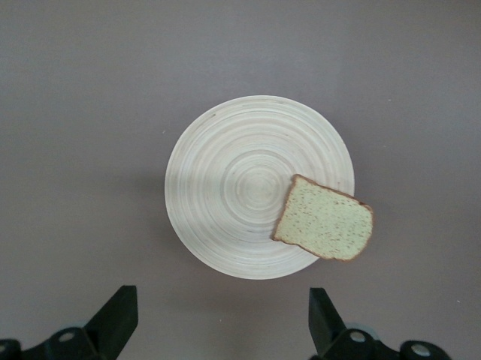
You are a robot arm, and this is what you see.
Project the fingertip-to-bread @ x=323, y=220 vector onto the approach axis: how long is it?
[a] 1300 millimetres
[b] 626 millimetres
[c] 145 millimetres
[d] 301 millimetres
d
Along the gripper's pointing direction, would the crust @ x=296, y=176 lie beyond a 130 millimetres advance?
[a] No
[b] Yes
b
The plate @ x=236, y=157: nearer than 600 millimetres to the end effector's fingertips?
[a] No
[b] Yes
b
For alignment with the bread @ x=323, y=220, would you move the gripper left or right?
[a] right
[b] left
a
In which direction and by how much should the end effector translate sideways to align with the crust @ x=296, y=176?
[a] right by 97 millimetres
[b] left by 97 millimetres
a
